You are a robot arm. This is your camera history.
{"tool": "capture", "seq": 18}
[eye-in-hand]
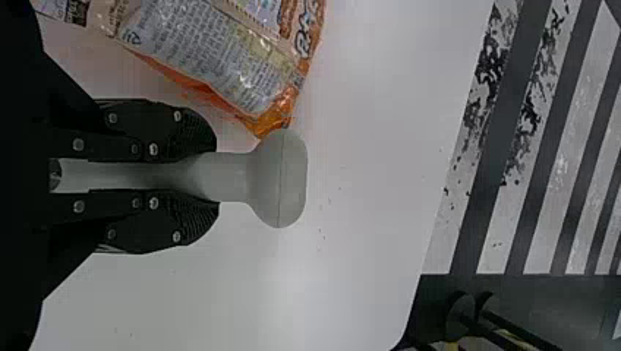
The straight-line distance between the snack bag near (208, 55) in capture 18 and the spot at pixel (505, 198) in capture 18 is 8 feet.
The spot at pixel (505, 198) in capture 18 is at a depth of 7 feet.
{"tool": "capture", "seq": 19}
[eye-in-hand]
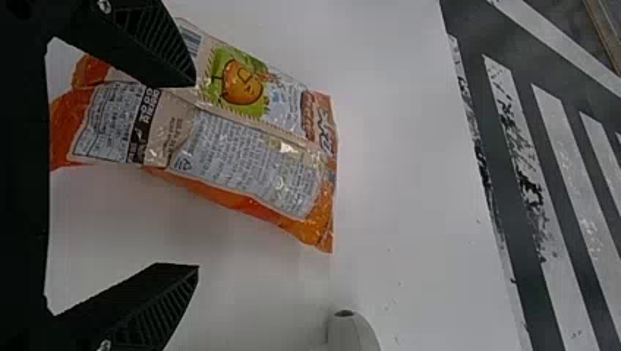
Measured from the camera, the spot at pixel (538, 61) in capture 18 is 7 feet away.
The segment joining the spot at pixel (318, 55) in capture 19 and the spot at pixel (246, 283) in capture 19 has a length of 1 foot.
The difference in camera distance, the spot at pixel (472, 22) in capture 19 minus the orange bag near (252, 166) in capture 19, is 8 feet.
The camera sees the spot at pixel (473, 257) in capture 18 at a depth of 7 feet.
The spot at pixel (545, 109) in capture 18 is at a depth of 7 feet.
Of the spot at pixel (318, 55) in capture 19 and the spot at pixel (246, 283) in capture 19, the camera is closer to the spot at pixel (246, 283) in capture 19.
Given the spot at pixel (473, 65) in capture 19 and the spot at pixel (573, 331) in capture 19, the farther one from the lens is the spot at pixel (473, 65) in capture 19.
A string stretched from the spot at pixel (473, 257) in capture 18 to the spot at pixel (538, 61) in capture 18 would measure 4 feet.
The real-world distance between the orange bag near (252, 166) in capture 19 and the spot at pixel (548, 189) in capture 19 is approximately 9 feet.
